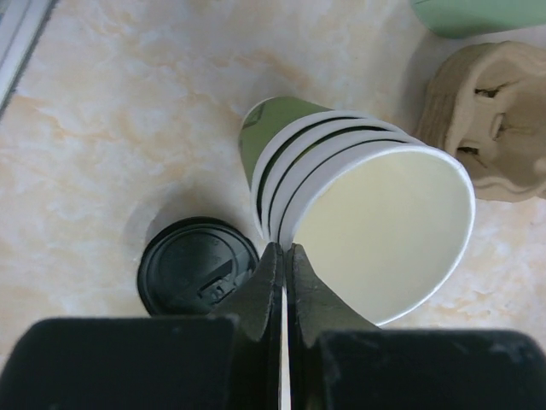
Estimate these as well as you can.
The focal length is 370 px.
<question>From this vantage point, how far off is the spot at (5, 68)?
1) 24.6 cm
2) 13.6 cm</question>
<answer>1</answer>
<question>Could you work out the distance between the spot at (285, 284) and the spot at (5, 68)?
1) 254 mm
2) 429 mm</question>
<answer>1</answer>
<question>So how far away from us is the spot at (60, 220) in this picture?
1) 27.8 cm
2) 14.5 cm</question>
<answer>1</answer>
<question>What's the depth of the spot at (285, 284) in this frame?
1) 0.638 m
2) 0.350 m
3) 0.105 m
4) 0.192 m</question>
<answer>3</answer>
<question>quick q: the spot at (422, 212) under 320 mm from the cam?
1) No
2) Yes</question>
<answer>2</answer>
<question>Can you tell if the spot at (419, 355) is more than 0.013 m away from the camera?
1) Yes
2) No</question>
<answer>1</answer>
